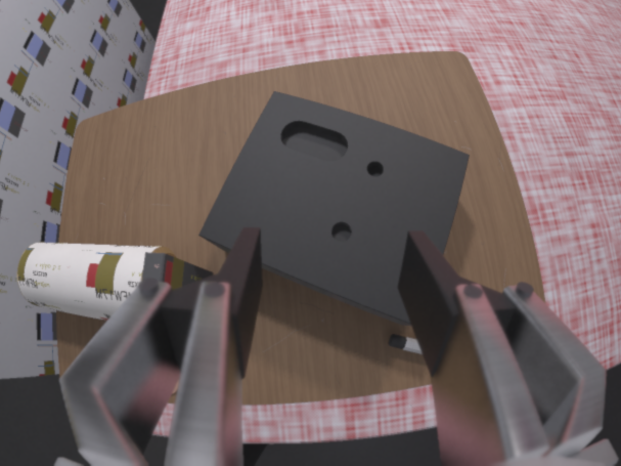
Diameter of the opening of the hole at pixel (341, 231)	1.1 centimetres
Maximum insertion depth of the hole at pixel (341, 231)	0.5 centimetres
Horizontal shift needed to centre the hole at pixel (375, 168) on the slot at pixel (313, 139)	4.0 centimetres
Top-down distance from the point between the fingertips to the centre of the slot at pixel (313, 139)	8.4 centimetres
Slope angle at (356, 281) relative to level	0°
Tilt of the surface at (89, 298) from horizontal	30°
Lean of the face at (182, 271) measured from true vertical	0°
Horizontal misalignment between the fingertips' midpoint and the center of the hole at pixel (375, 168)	6.7 centimetres
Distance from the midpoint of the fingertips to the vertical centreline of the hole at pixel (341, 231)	2.7 centimetres
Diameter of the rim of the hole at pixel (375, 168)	1.0 centimetres
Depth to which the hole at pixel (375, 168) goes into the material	0.7 centimetres
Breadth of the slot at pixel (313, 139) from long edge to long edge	2.1 centimetres
